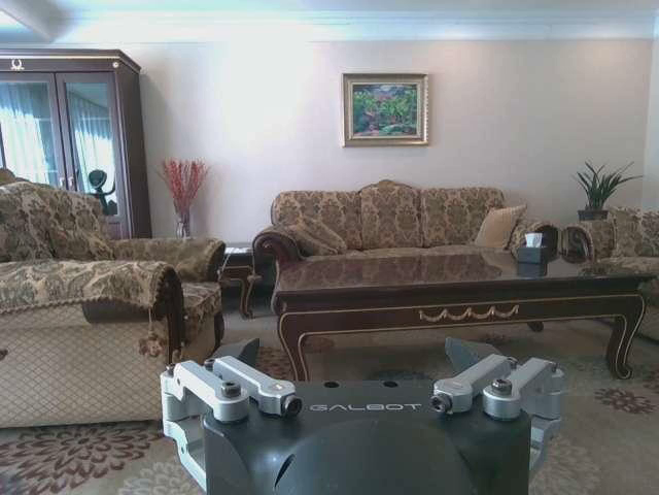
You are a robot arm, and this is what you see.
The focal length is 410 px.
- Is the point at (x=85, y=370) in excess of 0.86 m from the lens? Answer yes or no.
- Yes
